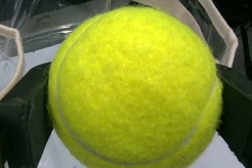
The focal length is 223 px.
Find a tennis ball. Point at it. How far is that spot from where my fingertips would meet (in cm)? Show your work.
Where the fingertips would meet: at (128, 76), depth: about 11.2 cm
Tennis ball: at (134, 93), depth: about 6.5 cm
Forward = object depth - fingertip depth = 6.5 - 11.2 = -4.7 cm
Right of the fingertips: about -0.2 cm
Down from the fingertips: about 0.2 cm
Distance = sqrt(forward^2 + right^2 + down^2) = sqrt((-4.7)^2 + (-0.2)^2 + 0.2^2) = 4.7 cm
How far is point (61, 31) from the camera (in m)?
0.396
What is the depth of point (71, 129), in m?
0.073
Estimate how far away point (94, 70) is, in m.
0.069
